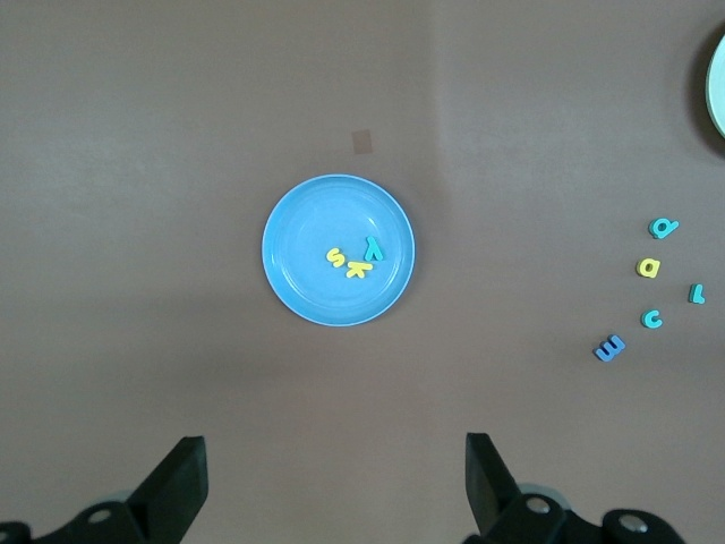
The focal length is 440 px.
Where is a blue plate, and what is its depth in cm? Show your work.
Location: (333, 210)
Endpoints: (262, 250), (414, 250)
Size in pixels = 414 - 262 = 152 px
Actual size ≈ 19.7 cm
Distance from the camera = focal length · actual size / size in pixels = 440 · 19.7 / 152 = 57.0 cm
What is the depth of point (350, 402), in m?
0.62
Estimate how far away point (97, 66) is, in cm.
56.3
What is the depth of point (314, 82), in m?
0.56
